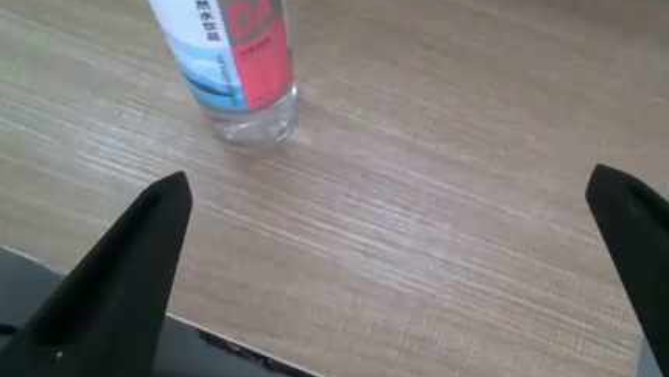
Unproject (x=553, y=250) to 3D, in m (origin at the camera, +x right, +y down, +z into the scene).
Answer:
(0.133, 0.037, 0.303)

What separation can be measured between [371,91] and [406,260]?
0.375 feet

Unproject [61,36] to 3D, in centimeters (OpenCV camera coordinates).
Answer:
(-17.8, -9.9, 34.1)

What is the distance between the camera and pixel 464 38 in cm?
35.2

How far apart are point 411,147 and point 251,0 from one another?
0.483 ft

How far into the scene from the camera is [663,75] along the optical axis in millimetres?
347

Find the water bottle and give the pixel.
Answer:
[220,27]

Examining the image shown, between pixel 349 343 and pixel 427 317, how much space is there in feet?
0.15

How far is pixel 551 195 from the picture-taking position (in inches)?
12.41

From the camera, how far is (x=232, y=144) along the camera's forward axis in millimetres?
317

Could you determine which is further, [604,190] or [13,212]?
[13,212]

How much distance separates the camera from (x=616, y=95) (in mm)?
341

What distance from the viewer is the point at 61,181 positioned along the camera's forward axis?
1.015 ft

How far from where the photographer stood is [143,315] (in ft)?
0.31

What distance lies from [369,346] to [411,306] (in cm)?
3.3

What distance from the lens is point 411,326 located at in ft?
0.94
